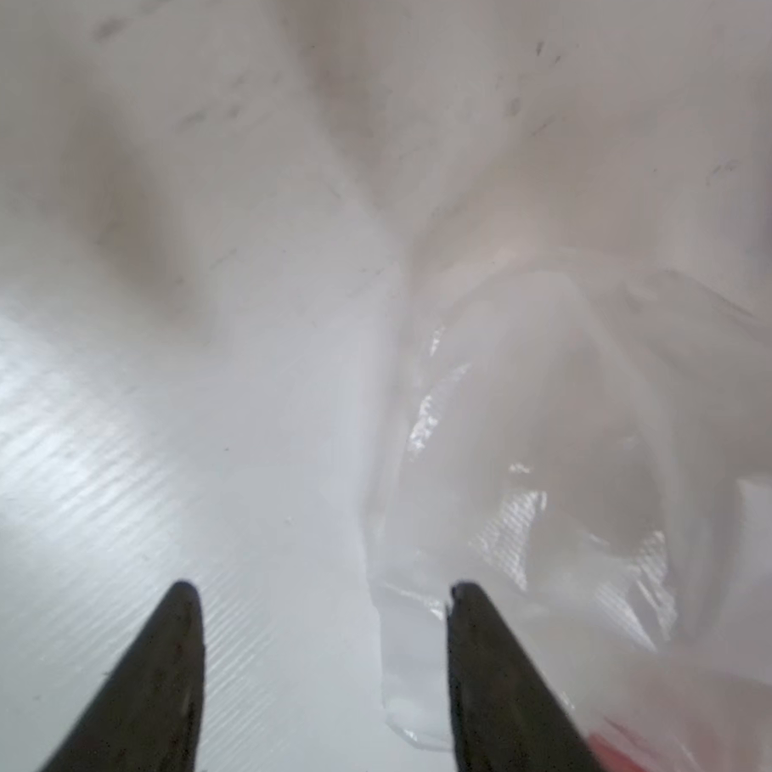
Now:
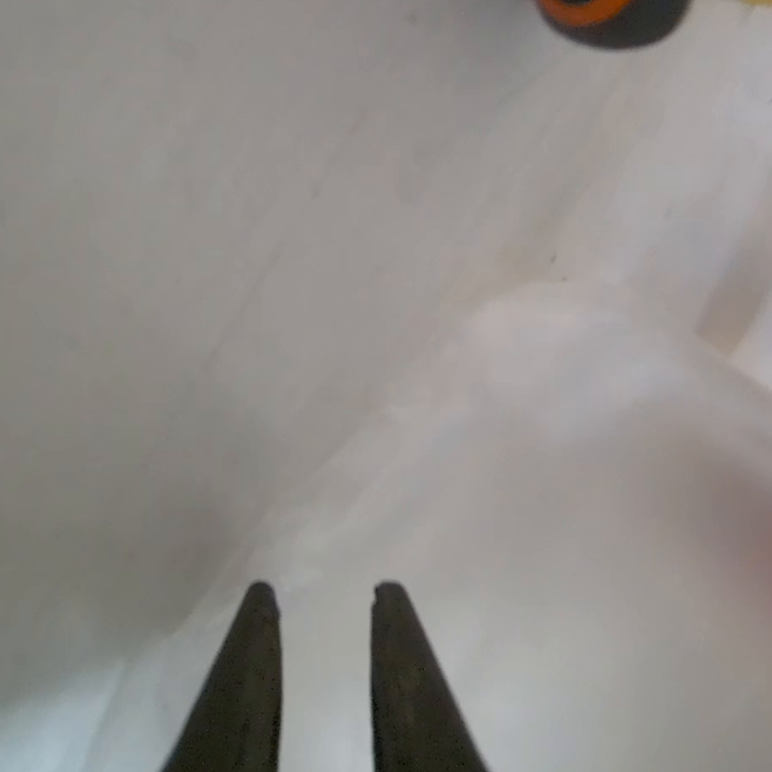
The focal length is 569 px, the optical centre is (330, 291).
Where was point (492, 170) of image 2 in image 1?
[749, 310]
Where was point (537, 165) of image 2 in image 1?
[764, 315]
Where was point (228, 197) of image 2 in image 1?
[689, 290]
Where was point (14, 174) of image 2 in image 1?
[662, 268]
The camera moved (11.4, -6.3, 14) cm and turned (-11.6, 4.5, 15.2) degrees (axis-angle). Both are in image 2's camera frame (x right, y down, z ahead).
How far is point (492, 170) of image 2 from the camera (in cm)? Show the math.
In image 1: (749, 310)
Lens distortion: small
With the camera's turn undone = (749, 310) rotated by (11.6, -4.5, -15.2) degrees = (672, 94)
Shift in x = 672 - 492 = 180 px
Pixels from centre = 672 - 330 = 342 px
Depth = (focal length * move right - pixels from centre * move ahead) / shift = (569 * 11.4 - 342 * 14) / 180 = (6486.6 - 4788) / 180 = 1698.6 / 180 = 9.4 cm
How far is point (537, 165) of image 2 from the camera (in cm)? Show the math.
In image 1: (764, 315)
Lens distortion: small
With the camera's turn undone = (764, 315) rotated by (11.6, -4.5, -15.2) degrees = (686, 95)
Shift in x = 686 - 537 = 149 px
Pixels from centre = 686 - 330 = 356 px
Depth = (focal length * move right - pixels from centre * move ahead) / shift = (569 * 11.4 - 356 * 14) / 149 = (6486.6 - 4984) / 149 = 1502.6 / 149 = 10.1 cm
